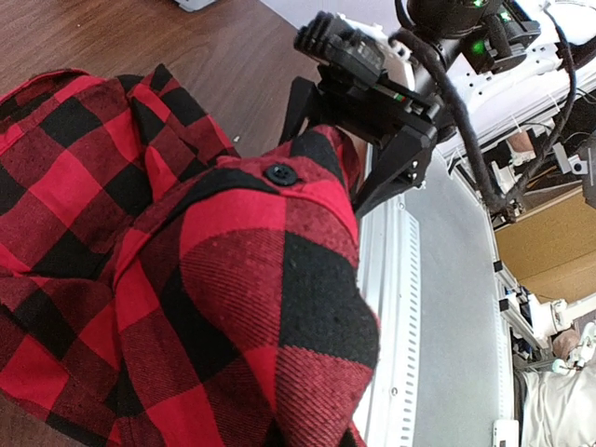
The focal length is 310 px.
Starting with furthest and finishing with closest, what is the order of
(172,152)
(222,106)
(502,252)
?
(502,252) → (222,106) → (172,152)

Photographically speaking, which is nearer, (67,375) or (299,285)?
(299,285)

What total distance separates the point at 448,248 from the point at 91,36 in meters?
0.620

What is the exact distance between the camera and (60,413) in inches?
4.84

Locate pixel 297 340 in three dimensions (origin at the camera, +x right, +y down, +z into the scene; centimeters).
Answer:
(-0.2, 2.7, 7.5)

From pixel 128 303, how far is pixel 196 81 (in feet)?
0.858

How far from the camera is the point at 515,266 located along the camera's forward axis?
2.232 metres

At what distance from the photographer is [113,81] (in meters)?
0.206

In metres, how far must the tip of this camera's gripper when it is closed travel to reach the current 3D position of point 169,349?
0.058

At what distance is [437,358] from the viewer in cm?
38.8

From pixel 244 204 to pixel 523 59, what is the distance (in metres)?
0.295

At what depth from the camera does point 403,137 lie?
188 millimetres

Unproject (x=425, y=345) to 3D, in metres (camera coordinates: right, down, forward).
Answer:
(0.159, 0.150, 0.379)

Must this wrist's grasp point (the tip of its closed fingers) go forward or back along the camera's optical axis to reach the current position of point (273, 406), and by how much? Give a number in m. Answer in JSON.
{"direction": "back", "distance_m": 0.025}

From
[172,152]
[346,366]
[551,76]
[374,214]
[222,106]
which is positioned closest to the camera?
[346,366]

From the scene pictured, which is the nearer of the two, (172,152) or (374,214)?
(172,152)

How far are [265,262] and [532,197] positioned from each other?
3.372 meters

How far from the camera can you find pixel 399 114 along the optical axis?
191 mm

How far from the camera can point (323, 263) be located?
0.293 ft

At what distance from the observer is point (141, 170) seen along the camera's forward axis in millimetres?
217

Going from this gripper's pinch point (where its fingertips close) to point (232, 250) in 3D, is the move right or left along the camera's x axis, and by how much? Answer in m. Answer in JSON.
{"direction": "left", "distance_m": 0.023}

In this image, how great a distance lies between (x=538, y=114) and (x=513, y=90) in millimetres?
88

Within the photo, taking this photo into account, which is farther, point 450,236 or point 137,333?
point 450,236

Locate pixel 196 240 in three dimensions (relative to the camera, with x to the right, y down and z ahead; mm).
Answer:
(-36, 3, 99)

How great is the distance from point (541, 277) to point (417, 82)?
2.598 metres

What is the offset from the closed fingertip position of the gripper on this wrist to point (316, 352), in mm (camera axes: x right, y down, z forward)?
(1, -24, -20)

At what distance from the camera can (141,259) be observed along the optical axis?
0.129 m
